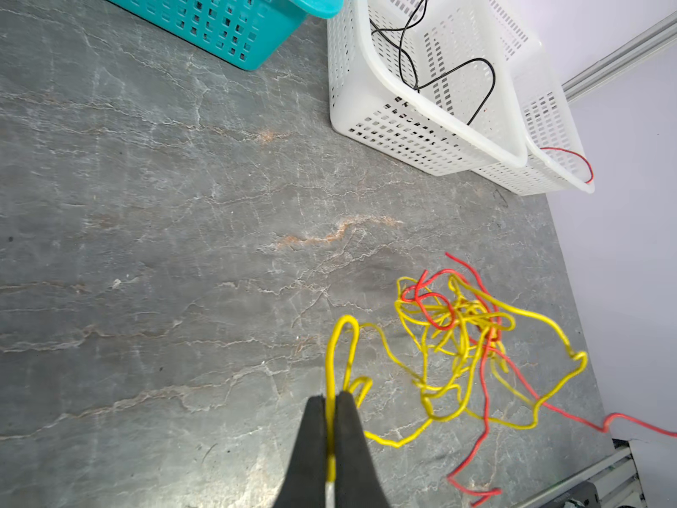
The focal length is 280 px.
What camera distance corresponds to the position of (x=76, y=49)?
0.644ft

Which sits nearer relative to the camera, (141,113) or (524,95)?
(141,113)

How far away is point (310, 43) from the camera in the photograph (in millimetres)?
345

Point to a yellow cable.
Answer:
[329,365]

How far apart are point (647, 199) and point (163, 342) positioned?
860mm

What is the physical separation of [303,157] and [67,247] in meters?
0.202

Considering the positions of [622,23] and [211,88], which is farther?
[622,23]

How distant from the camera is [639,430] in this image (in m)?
0.578

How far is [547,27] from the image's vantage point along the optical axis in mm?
606

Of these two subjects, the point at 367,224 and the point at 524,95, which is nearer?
the point at 367,224

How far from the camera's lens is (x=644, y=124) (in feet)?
2.062

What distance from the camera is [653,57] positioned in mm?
630

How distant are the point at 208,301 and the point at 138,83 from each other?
0.171 m

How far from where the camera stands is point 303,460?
0.069 metres

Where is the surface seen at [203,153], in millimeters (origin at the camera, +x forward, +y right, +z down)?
(233, -114, -79)

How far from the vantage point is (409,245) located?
0.355 metres

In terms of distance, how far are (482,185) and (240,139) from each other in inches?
16.81

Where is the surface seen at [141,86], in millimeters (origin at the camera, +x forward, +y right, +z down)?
(216, -157, -123)
